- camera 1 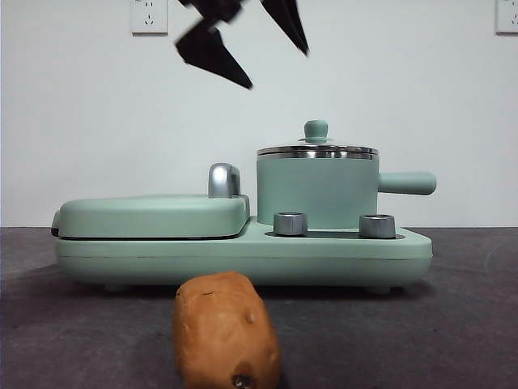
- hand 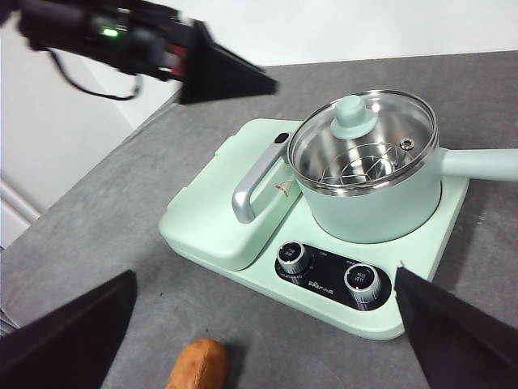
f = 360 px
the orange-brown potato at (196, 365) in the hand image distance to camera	387 mm
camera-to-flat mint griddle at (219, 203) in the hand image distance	494 mm
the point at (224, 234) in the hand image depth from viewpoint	452 mm
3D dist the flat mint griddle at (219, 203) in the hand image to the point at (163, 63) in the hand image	221 mm
